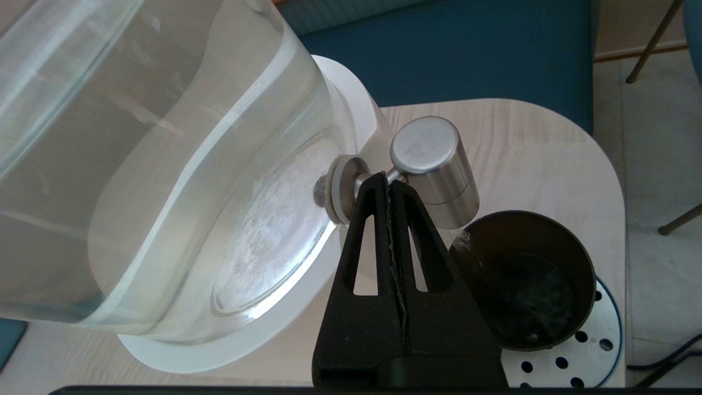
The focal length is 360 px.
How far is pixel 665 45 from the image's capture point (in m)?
1.020

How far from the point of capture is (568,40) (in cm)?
80.9

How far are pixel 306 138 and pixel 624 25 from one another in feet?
4.094

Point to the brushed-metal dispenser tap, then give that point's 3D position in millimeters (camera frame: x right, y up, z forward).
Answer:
(432,164), at (26, 12, 116)

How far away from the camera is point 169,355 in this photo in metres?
0.177

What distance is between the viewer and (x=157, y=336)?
0.174 meters

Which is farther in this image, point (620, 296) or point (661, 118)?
point (661, 118)

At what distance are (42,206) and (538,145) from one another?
422 mm

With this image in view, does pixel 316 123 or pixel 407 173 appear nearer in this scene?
pixel 407 173

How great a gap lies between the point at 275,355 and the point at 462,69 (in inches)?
35.17

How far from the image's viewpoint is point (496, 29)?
91.2cm

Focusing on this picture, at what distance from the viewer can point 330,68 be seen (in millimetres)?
221

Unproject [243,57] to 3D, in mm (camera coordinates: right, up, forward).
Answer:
(-41, 54, 136)

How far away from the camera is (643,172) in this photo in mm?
944

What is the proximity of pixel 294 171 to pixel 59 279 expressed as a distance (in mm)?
95

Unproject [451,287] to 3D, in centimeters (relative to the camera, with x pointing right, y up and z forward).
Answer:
(2.3, -2.0, 8.4)

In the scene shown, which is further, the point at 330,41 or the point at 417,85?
the point at 330,41

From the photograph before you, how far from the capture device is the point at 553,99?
2.484ft
